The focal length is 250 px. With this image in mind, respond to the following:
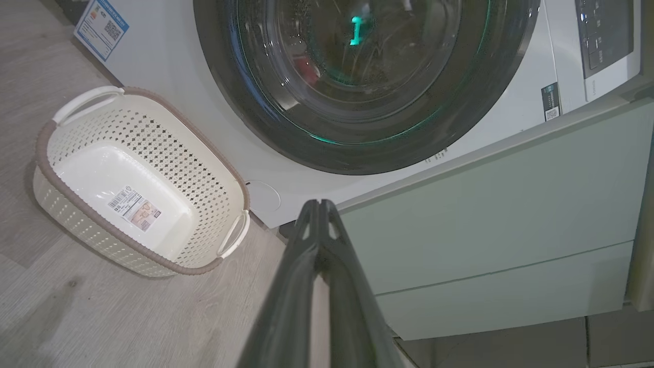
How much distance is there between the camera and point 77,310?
0.34 m

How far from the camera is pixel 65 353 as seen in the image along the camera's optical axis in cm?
31.5

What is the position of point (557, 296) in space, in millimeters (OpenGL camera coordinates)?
(722, -381, -751)

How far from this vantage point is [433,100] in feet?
1.34

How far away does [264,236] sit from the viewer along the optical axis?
28.57 inches

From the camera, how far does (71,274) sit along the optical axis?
1.162 ft

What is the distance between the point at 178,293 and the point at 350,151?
16.80 inches

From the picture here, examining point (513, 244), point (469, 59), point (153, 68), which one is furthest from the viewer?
point (513, 244)

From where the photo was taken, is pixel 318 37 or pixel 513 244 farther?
pixel 513 244

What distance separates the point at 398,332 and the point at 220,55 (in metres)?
1.18

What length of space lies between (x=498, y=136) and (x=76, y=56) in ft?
2.70

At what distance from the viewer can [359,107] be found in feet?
1.52

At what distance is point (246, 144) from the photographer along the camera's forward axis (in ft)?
1.78

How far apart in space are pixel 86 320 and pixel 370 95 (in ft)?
1.87

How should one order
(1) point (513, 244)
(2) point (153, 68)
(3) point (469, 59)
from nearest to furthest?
(3) point (469, 59), (2) point (153, 68), (1) point (513, 244)

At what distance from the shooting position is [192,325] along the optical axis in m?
0.47

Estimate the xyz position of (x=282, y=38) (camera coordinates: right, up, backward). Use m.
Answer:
(-0.074, 0.233, -0.425)

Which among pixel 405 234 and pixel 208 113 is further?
pixel 405 234

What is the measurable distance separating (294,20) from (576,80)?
46.6cm

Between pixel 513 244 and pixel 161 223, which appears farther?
pixel 513 244

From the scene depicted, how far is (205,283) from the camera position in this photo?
526 mm

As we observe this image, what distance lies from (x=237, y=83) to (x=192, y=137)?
0.14 m

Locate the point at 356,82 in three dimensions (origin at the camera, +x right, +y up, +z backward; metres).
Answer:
(0.053, 0.165, -0.447)
